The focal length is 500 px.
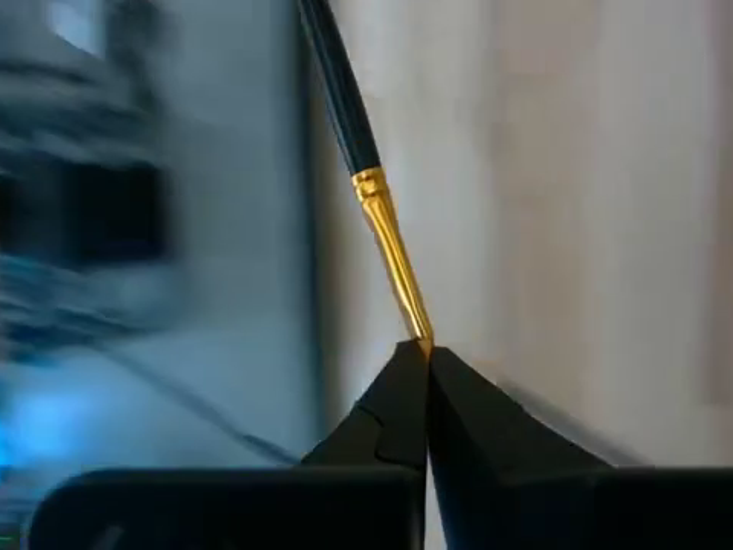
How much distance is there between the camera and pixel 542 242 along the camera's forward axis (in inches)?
9.34

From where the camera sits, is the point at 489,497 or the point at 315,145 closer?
the point at 489,497

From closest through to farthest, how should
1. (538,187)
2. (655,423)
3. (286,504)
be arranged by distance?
(286,504)
(655,423)
(538,187)

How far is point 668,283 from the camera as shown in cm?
19.9

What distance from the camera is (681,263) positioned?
0.19 m

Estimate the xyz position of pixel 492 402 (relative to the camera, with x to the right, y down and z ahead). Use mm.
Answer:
(20, 20, 76)

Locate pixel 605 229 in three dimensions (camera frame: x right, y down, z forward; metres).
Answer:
(0.105, -0.020, 0.215)

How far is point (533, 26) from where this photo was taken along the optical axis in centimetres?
22.8

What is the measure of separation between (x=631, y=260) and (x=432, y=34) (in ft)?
0.53

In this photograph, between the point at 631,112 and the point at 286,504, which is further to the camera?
the point at 631,112

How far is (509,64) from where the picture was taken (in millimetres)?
239

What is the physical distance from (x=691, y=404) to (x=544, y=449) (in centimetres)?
17.8

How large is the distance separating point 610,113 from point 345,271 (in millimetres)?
193

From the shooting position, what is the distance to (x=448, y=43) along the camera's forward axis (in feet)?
0.86

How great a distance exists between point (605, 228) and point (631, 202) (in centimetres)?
1.5

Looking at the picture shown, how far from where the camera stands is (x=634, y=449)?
21.6 centimetres

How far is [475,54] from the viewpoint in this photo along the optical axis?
0.829 feet
